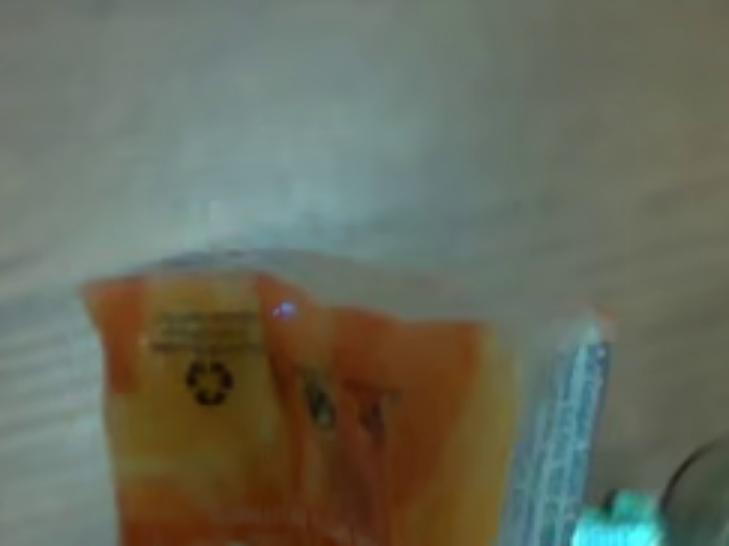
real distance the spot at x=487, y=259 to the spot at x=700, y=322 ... 3.4in
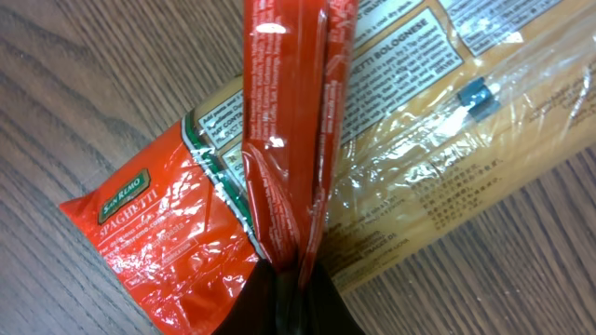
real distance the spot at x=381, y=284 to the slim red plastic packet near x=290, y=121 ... 3.3in
